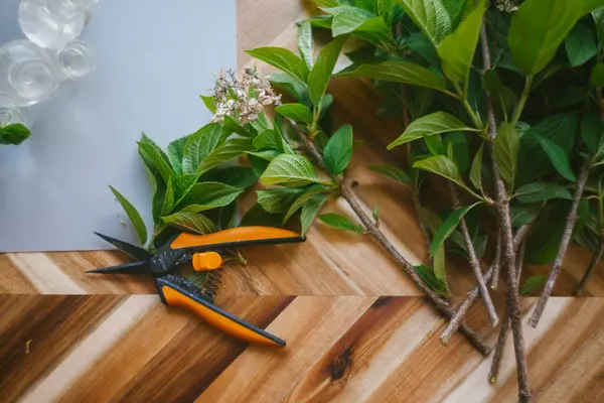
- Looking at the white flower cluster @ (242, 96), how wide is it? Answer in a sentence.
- Width-wise, the white flower cluster @ (242, 96) comes in at 1.6in.
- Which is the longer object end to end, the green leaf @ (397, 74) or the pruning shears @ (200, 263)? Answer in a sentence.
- In reality, between the green leaf @ (397, 74) and the pruning shears @ (200, 263), the bigger object is the pruning shears.
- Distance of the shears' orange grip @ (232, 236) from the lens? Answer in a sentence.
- The distance between the lens and the shears' orange grip @ (232, 236) is 25.7in.
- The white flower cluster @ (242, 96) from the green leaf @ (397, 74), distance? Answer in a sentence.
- The 3D distance between the white flower cluster @ (242, 96) and the green leaf @ (397, 74) comes to 4.3in.
